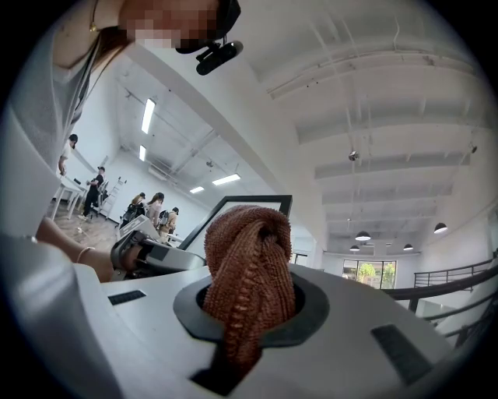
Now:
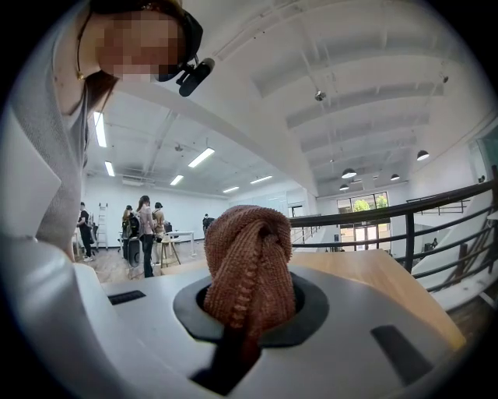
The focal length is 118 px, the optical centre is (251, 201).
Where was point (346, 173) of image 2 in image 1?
[360, 236]
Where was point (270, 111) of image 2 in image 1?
[302, 158]
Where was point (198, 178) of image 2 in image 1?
[216, 196]
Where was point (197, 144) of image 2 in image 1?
[227, 166]
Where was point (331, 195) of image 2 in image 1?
[339, 253]
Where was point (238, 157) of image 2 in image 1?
[260, 190]
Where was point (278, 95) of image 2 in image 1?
[313, 145]
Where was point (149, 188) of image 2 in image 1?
[169, 186]
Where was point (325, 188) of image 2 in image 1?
[335, 245]
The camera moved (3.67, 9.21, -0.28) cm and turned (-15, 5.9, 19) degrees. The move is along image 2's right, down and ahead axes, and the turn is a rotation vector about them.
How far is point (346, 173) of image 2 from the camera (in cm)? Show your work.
Match in image 1: (360, 236)
Lens distortion: too large to triangulate
Estimated depth ≈ 318.0 cm
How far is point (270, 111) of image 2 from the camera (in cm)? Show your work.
Match in image 1: (302, 158)
Lens distortion: too large to triangulate
Estimated depth ≈ 238.5 cm
